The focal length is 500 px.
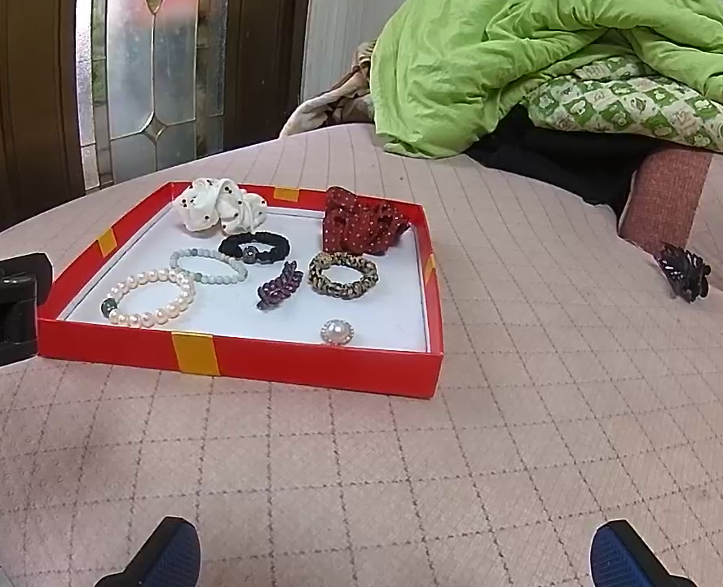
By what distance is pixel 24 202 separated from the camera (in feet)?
2.571

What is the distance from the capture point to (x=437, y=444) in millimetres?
256

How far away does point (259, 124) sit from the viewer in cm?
118.9

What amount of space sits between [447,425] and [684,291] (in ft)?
1.227

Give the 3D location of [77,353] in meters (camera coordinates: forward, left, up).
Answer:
(0.280, 0.181, -0.031)

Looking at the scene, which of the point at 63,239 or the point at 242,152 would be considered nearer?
the point at 63,239

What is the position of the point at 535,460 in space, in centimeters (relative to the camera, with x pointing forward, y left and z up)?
(25.3, -9.6, -9.0)

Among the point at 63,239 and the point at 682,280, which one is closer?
the point at 63,239

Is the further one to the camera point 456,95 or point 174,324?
point 456,95

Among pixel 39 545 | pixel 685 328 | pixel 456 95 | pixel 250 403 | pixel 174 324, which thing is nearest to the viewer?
pixel 39 545

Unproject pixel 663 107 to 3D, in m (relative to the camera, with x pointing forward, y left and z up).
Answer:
(0.581, -0.411, 0.283)

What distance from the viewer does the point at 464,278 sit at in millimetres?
433

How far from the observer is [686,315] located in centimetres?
44.2

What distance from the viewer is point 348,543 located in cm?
19.6

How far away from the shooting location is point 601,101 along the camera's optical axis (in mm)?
636

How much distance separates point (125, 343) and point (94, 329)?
0.022 m

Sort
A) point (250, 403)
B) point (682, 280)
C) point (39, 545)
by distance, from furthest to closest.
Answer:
point (682, 280)
point (250, 403)
point (39, 545)

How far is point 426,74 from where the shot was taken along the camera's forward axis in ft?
2.346

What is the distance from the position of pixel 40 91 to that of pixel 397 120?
2.116 ft

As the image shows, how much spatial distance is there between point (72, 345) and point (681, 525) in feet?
1.242

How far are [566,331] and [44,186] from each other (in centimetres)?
91.6

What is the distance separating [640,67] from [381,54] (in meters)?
0.428

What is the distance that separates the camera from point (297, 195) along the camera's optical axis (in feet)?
1.634
